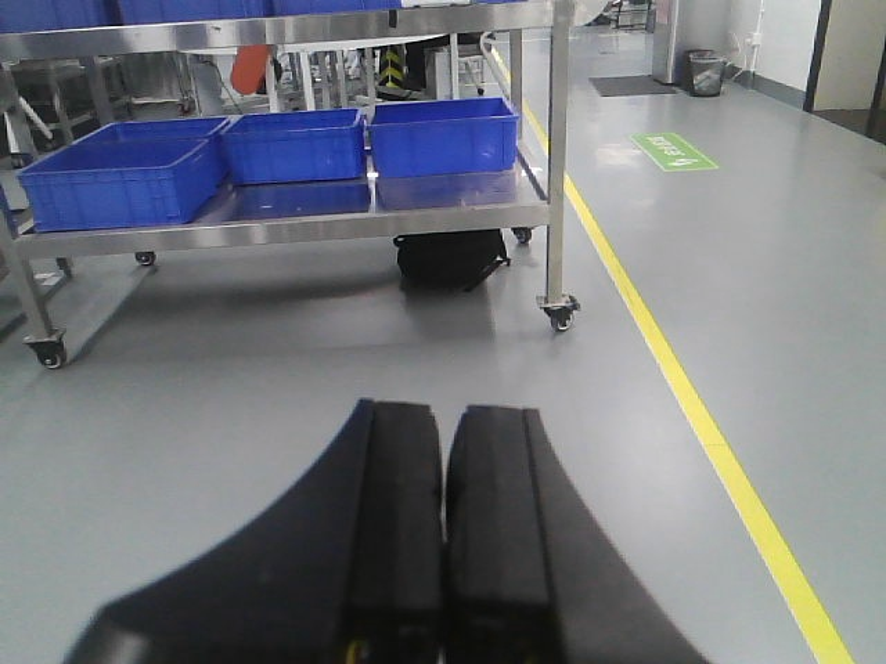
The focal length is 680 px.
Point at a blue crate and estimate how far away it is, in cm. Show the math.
Pixel: (460, 134)
Endpoints: (372, 141), (515, 133)
Apparent size = sqrt((515 - 372)^2 + (141 - 133)^2) = 143 px
Physical size: about 43.2 cm
Distance from the camera = focal length * physical size / apparent size = 680 * 43.2 / 143 = 205.4 cm
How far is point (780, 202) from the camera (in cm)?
283.8
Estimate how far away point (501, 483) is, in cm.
9.5
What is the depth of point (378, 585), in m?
0.075
